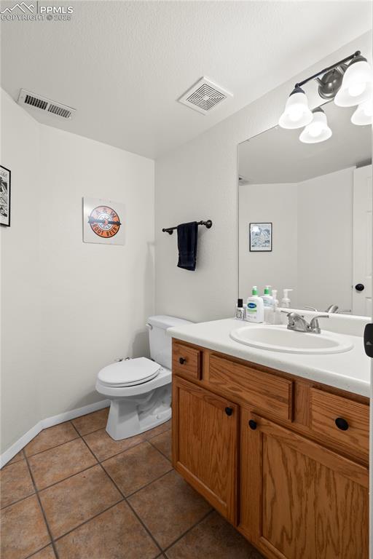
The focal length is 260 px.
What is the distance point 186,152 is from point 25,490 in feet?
8.19

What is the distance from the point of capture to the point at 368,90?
1152mm

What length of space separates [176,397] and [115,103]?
1.84 meters

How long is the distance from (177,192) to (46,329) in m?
1.54

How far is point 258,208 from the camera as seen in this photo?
166cm

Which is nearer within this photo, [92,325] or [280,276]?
[280,276]

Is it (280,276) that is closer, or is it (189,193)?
(280,276)

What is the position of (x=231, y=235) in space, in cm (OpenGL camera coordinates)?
(31, 31, -182)

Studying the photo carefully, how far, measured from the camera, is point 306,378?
826 mm

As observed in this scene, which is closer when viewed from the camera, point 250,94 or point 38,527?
point 38,527

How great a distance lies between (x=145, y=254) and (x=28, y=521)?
1.93m

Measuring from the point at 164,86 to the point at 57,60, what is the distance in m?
0.57

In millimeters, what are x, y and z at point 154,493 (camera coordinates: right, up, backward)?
(-173, -1140, -1392)

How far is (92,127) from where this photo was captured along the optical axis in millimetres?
1964

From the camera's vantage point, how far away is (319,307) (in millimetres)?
1403

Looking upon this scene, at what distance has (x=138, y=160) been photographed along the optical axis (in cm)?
247

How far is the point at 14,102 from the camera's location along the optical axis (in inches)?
65.1

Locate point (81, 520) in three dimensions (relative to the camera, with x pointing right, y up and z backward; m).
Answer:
(-0.49, -1.14, -1.23)

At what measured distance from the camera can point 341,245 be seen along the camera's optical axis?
4.31 feet

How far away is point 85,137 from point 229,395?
218cm

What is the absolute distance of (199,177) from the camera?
6.75 feet

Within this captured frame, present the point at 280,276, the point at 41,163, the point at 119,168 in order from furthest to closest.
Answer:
the point at 119,168, the point at 41,163, the point at 280,276

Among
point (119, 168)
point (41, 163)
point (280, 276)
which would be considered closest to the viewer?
point (280, 276)
